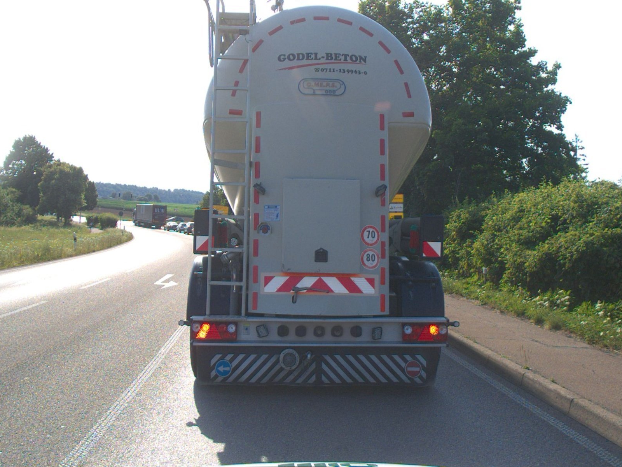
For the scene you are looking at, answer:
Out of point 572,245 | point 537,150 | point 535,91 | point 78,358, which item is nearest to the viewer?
point 78,358

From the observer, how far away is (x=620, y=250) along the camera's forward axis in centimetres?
990

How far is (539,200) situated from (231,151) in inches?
378

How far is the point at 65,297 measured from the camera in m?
13.4

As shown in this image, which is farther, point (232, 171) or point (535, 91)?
point (535, 91)

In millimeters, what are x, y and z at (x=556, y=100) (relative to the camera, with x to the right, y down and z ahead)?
(9676, -4997, 24970)

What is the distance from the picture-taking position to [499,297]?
41.2 feet

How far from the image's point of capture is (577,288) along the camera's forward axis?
449 inches

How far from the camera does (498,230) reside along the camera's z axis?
1568 cm

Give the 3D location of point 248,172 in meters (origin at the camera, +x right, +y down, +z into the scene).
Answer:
(-0.66, -0.62, 6.63)

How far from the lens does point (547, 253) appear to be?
38.3 feet

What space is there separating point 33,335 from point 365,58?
5929 mm

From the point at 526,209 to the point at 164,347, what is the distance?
9638mm

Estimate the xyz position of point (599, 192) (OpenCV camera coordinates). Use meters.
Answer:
(5.38, -0.73, 11.86)

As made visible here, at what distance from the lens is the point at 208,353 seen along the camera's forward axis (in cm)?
582

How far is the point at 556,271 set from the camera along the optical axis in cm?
1197

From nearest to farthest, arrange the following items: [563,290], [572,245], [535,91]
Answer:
[563,290]
[572,245]
[535,91]

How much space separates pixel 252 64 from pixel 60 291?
10.2 m

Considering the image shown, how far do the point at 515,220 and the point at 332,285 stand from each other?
979 centimetres

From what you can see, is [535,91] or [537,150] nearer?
[537,150]

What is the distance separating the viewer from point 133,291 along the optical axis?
49.2 feet

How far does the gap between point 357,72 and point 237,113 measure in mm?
1240

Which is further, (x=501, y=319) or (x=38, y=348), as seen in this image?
(x=501, y=319)
